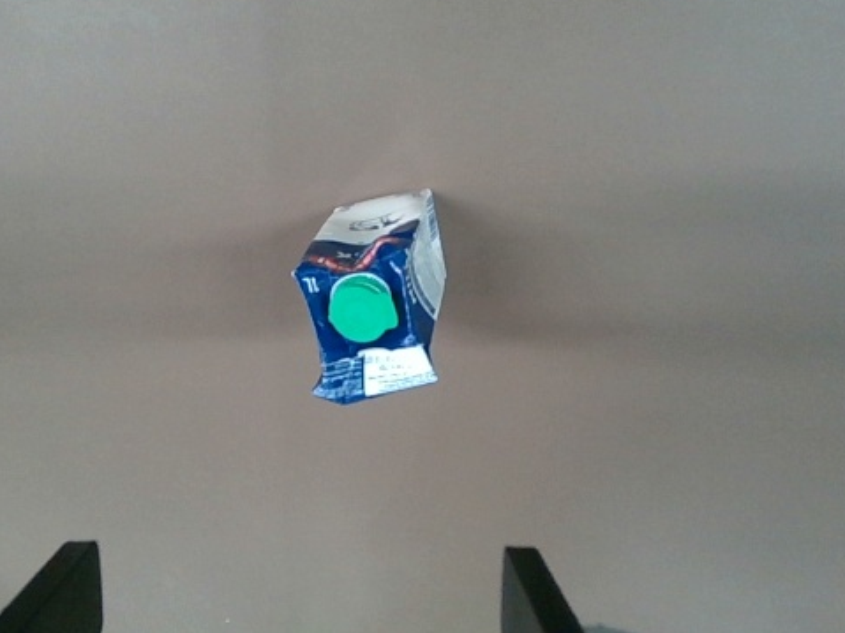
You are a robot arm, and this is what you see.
[request] how much to move the arm left or right and up or down so it lines up with the milk at <374, 318>
[reply] 2 cm to the right; 3 cm up
